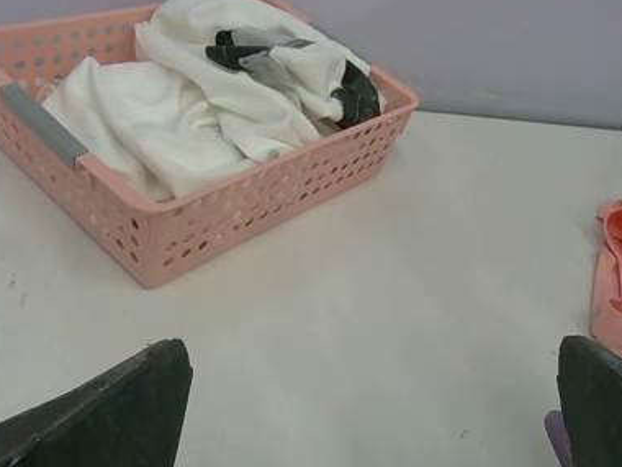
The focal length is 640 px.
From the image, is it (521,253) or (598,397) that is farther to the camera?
(521,253)

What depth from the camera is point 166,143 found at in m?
0.450

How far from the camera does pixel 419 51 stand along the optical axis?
720 millimetres

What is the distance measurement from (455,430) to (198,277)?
0.682ft

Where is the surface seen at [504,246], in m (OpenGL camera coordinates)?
(0.180, -0.012, -0.577)

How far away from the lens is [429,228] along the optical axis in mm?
568

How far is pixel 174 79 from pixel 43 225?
0.496 ft

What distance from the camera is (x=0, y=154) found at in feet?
1.660

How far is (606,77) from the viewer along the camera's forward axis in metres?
0.816

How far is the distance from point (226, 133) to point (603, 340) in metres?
0.345

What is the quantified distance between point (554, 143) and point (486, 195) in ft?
0.607

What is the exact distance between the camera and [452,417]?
0.423 meters

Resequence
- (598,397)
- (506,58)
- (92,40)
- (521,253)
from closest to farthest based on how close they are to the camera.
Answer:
1. (598,397)
2. (92,40)
3. (521,253)
4. (506,58)

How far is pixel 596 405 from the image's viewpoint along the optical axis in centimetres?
11.5

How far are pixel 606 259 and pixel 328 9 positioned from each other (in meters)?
0.372

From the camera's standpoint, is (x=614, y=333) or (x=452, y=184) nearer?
(x=614, y=333)

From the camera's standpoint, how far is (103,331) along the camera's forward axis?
0.412 metres

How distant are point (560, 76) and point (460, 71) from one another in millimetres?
147

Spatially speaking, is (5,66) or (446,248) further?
(446,248)

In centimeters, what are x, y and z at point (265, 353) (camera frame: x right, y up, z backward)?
(-2.9, -8.0, -42.8)

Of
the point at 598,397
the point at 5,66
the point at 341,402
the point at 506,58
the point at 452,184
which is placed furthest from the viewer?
the point at 506,58

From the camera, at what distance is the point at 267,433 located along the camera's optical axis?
15.11 inches

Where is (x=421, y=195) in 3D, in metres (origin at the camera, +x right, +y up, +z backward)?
(0.106, 0.035, -0.602)
